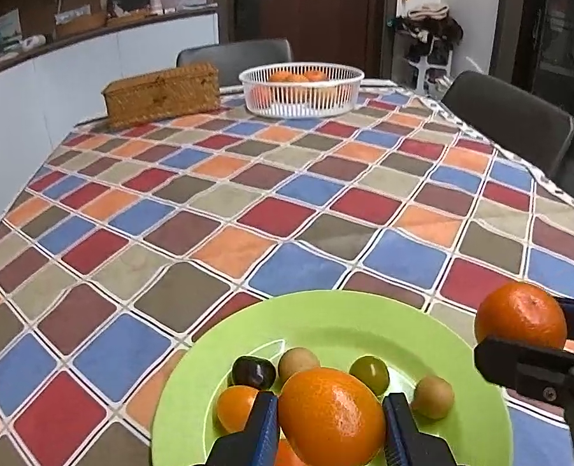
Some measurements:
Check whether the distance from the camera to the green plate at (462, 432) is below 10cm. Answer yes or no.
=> No.
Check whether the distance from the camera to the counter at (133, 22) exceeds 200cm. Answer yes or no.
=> No.
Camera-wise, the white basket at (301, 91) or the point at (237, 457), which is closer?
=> The point at (237, 457).
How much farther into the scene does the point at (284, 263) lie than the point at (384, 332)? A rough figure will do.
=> 9cm.
